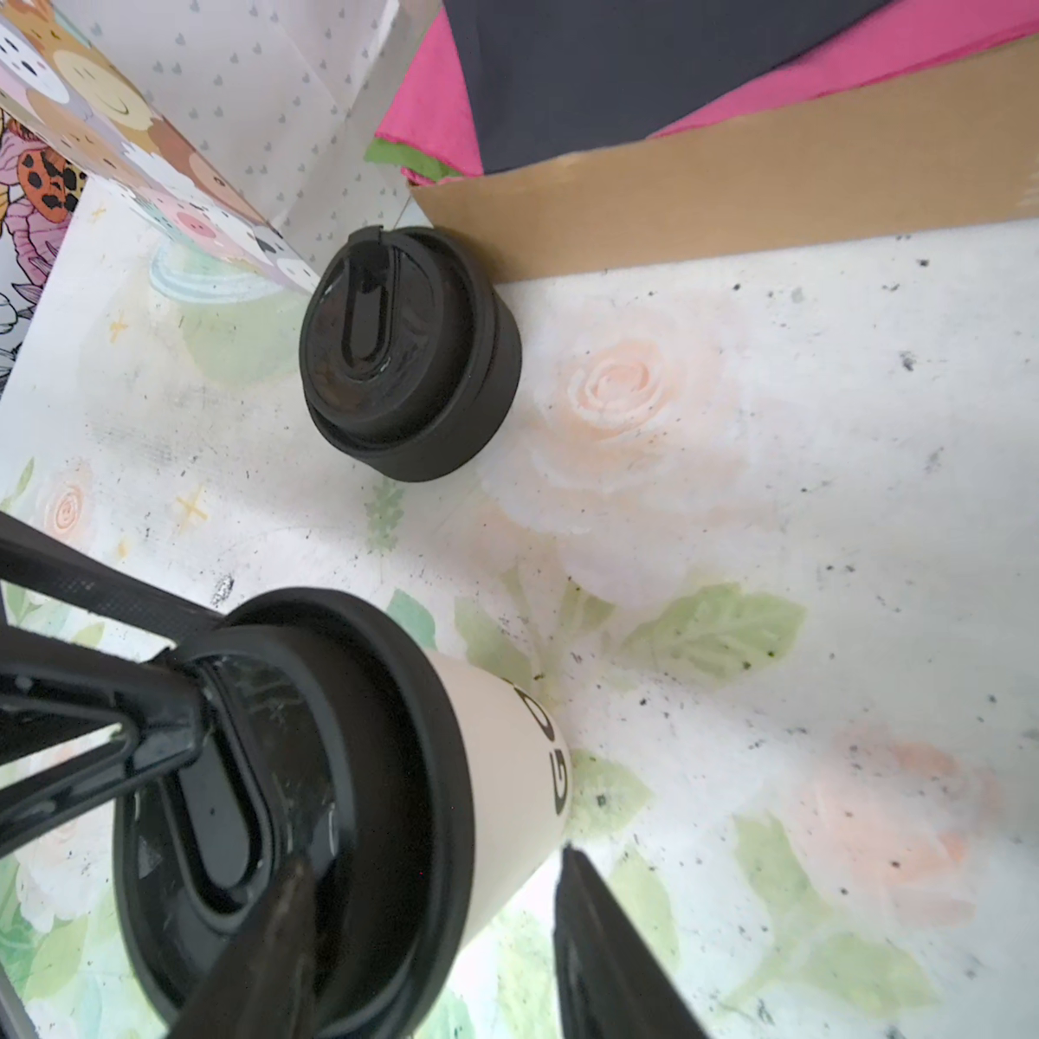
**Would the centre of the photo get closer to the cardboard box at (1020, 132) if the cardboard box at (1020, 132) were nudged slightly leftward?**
yes

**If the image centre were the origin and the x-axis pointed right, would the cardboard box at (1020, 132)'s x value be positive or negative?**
positive

